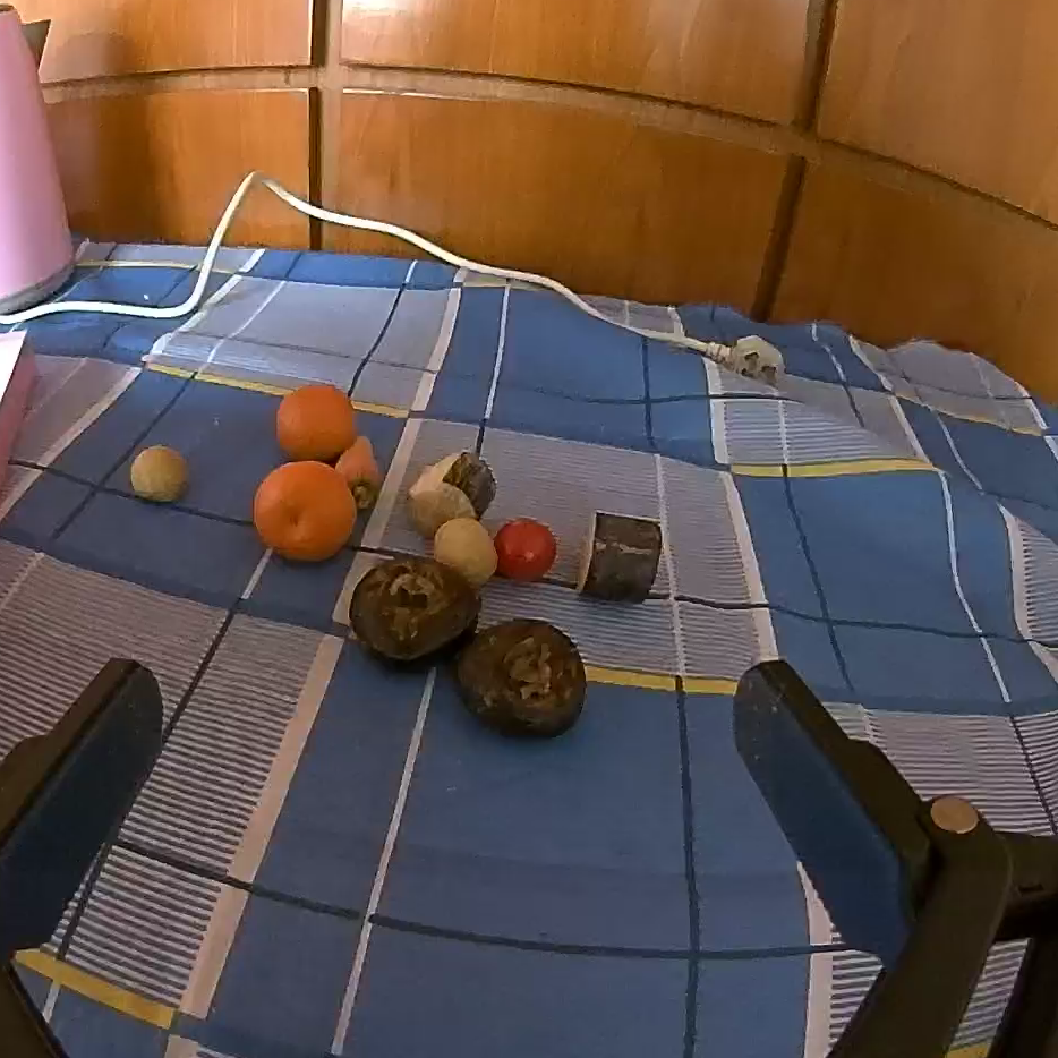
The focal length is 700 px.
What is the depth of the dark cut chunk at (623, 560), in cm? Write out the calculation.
True size ≈ 3.4 cm
Opposite edges: (615, 602), (632, 517)
Apparent size = √((632 − 615)² + (602 − 517)²) = 87 px
Distance from the camera = focal length × true size / apparent size = 700 × 3.4 / 87 = 27.4 cm
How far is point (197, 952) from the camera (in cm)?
14.2
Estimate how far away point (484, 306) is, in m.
0.465
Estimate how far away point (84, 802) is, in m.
0.075
